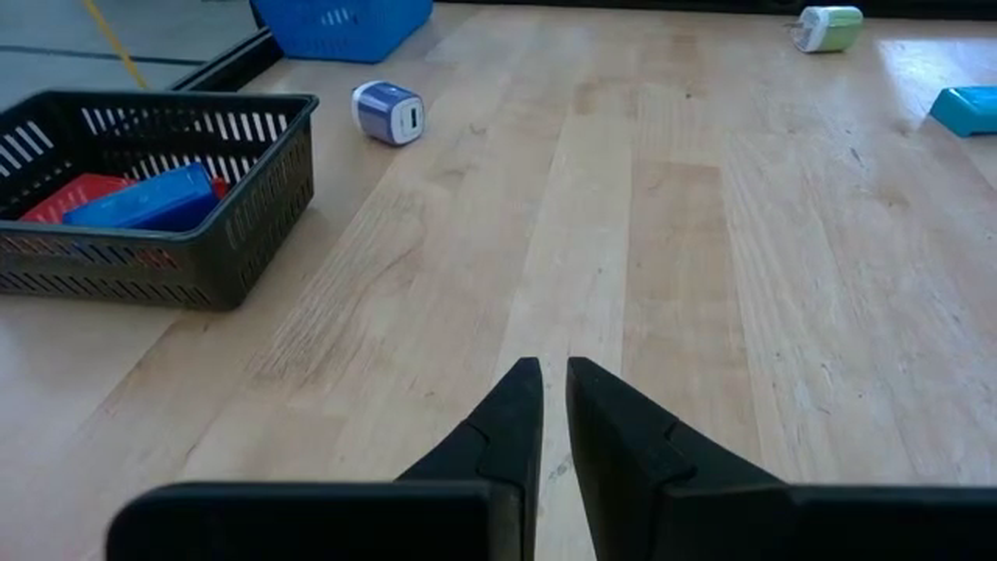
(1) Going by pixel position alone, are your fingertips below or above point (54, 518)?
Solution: In the frame, the fingertips are above point (54, 518).
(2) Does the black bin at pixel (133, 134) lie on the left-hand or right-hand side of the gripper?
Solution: The answer is left.
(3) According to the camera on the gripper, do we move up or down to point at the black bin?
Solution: Move up in the image.
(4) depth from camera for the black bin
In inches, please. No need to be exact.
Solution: Approximately 10 inches.
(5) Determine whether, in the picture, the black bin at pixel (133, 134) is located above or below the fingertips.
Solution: In the picture, the black bin at pixel (133, 134) is above the fingertips.
